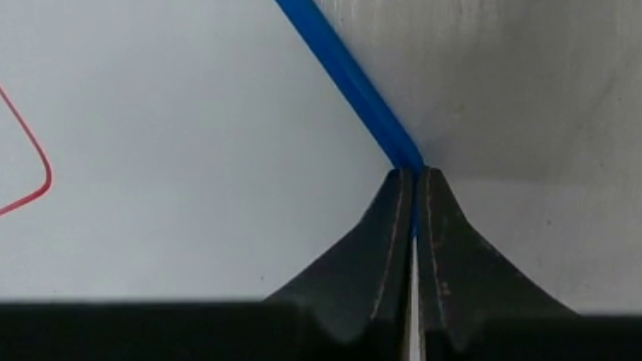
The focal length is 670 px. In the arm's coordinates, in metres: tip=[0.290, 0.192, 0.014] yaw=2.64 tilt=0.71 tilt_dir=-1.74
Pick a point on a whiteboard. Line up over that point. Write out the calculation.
Whiteboard: at (105, 118)
Spot straight below the gripper: (422, 179)
Error right in the picture ≈ -0.086 m
Error up in the picture ≈ 0.010 m
Picture right, in the arm's axes = (cos(yaw), sin(yaw)) = (cos(2.64), sin(2.64)) = (-0.877, 0.481)
Picture up, in the arm's axes = (-sin(yaw), cos(yaw)) = (-0.481, -0.877)
Move = error right × picture right + error up × picture up = -0.086 × (-0.877, 0.481) + 0.010 × (-0.481, -0.877) = (0.071, -0.050) m
New position = tip + move = (0.290, 0.192) + (0.071, -0.050) = (0.361, 0.142) m
Distance to move = √(0.071² + (-0.050)²) = 0.087 m
Lined up before moving (within 0.02 m)? 0.087 ≥ 0.02, so no
